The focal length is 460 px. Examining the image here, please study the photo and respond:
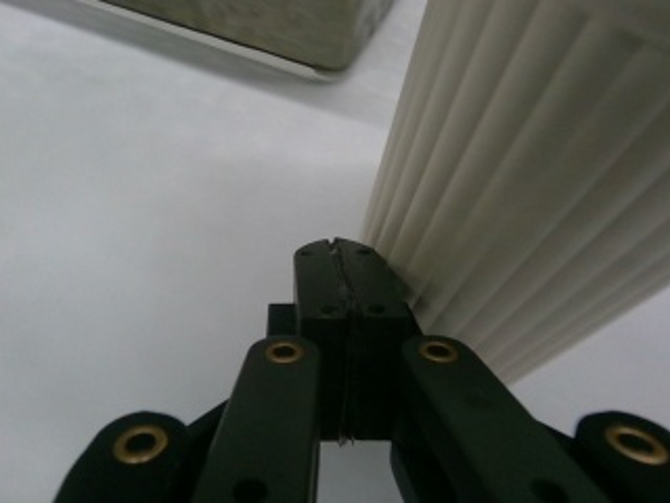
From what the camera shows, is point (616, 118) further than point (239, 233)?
No

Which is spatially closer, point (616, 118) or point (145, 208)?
point (616, 118)

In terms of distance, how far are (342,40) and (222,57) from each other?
0.191 feet

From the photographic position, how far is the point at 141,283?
0.144 m

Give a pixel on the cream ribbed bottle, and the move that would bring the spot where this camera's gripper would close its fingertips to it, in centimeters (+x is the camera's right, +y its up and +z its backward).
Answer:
(572, 179), offset (3.3, 1.8, 5.1)

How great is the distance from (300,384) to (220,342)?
0.078m

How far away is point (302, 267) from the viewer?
0.100 m

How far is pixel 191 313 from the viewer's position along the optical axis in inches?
5.55

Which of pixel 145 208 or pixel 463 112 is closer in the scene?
pixel 463 112

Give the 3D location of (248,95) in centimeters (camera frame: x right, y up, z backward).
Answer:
(-3.8, 6.9, -19.7)

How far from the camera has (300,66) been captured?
0.672 feet

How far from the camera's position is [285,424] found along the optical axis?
0.058 metres

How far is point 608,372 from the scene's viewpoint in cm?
14.9

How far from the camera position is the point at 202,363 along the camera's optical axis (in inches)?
5.24

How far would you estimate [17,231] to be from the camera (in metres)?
0.149

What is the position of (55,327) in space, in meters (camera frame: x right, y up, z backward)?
(-0.087, -0.024, -0.133)

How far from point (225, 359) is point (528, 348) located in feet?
0.274

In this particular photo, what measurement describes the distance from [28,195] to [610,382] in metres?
0.206
